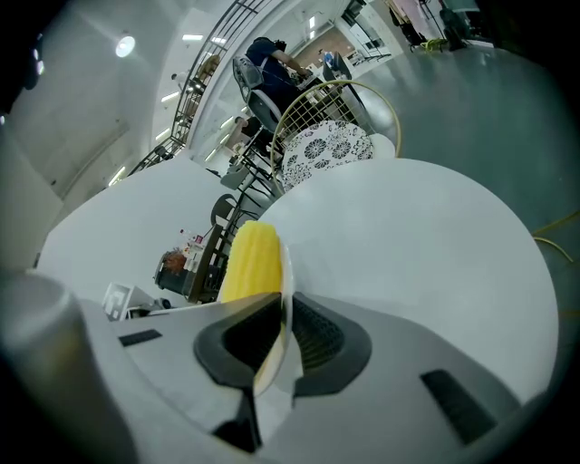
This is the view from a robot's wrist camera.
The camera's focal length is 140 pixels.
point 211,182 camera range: 2941 millimetres
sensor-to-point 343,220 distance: 153 millimetres
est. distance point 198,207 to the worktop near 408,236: 3166 millimetres
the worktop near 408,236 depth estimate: 93 millimetres
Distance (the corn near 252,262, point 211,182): 3543 millimetres
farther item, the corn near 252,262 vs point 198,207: point 198,207
